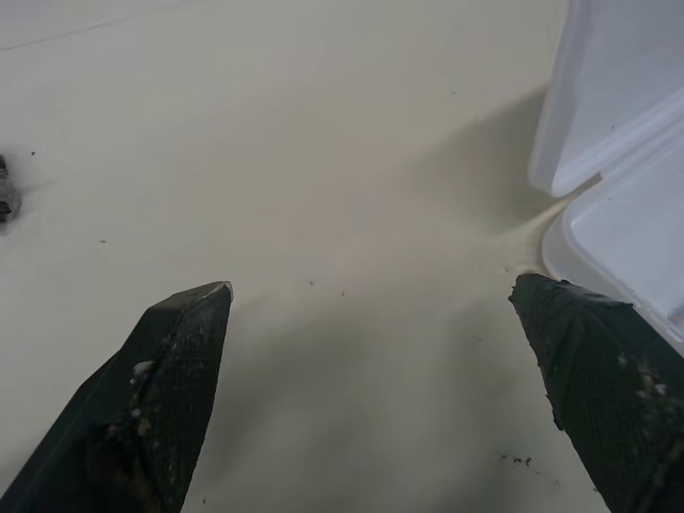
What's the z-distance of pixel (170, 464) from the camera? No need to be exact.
3 inches.
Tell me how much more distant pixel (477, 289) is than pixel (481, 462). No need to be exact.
Looks like 1 inch.
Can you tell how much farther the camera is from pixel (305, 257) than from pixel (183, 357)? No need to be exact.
by 3 inches
